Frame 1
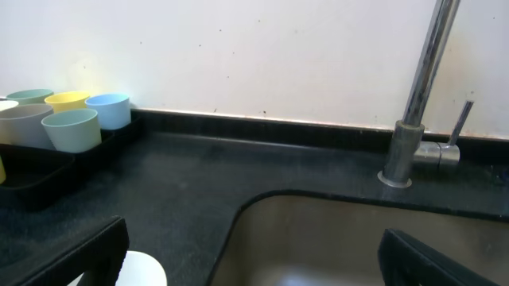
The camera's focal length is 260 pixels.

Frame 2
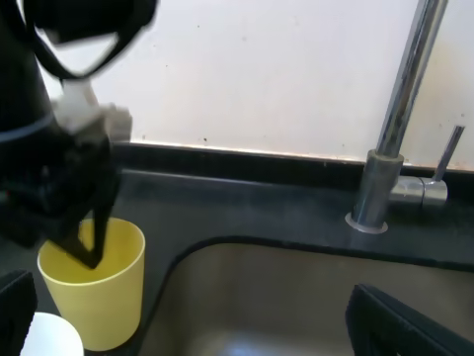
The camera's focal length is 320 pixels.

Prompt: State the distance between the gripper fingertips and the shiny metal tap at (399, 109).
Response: 338 mm

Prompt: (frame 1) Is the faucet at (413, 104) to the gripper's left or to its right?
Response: Right

